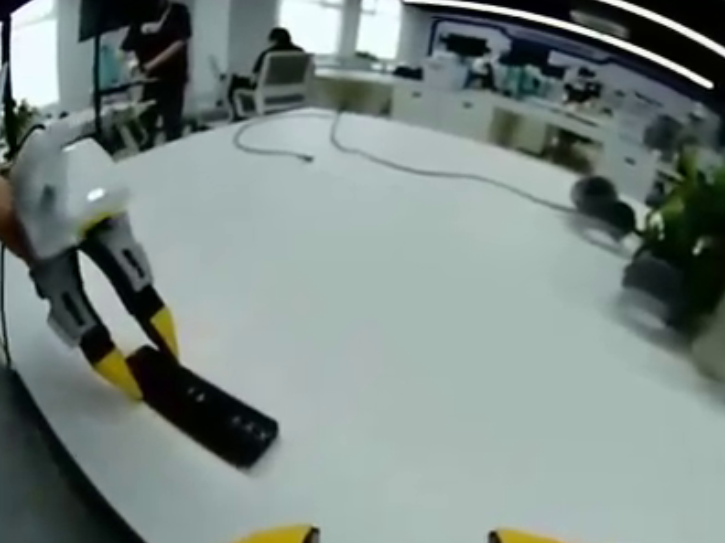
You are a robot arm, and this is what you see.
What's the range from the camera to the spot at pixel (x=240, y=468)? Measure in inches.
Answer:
Around 8.7 inches.
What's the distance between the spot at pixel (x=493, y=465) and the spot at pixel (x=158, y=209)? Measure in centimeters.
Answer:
Around 57.6 centimeters.
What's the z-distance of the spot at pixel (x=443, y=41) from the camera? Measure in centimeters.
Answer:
Around 458.5 centimeters.
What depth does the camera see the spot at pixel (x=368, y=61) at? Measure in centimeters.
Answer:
Around 432.0 centimeters.
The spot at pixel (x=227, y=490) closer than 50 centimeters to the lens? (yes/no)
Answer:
Yes.
